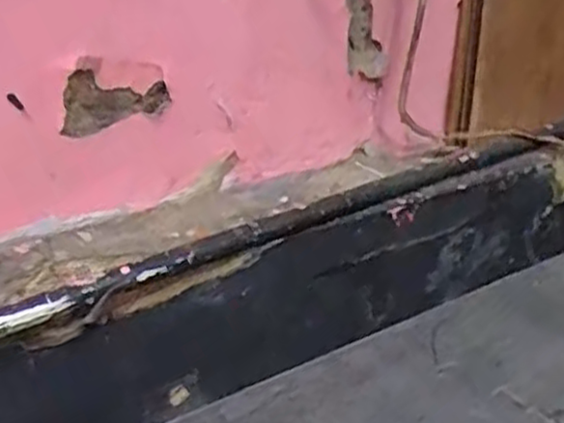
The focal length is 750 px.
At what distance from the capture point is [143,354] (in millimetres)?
757

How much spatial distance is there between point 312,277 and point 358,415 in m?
0.447

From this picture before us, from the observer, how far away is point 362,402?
0.393 m

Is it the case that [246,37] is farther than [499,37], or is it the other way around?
[499,37]

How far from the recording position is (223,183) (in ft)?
2.769

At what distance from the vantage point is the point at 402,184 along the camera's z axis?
2.929 ft

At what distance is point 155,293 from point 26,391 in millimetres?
153

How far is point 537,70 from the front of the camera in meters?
1.050

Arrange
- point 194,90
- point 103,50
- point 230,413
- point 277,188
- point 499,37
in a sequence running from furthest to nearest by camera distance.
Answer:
1. point 499,37
2. point 277,188
3. point 194,90
4. point 103,50
5. point 230,413

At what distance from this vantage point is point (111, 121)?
29.17 inches

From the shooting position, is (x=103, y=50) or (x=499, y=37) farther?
(x=499, y=37)

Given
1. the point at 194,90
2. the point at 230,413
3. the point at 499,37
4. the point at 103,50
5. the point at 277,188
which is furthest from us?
the point at 499,37

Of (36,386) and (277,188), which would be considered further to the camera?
(277,188)

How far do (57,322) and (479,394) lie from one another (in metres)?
0.403

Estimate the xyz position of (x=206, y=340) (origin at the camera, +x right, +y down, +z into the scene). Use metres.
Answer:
(-0.081, 0.137, 0.791)

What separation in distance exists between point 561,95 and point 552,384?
0.779 meters

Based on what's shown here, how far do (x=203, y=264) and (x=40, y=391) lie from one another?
0.651 ft

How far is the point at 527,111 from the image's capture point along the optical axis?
1.061 m

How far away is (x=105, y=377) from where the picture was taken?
74.7cm

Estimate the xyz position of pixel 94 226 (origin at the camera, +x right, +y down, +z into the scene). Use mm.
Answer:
(-195, 16, 769)

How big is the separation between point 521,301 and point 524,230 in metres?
0.574

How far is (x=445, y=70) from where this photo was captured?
37.84 inches

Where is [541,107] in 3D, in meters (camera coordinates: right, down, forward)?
(0.372, -0.149, 1.076)
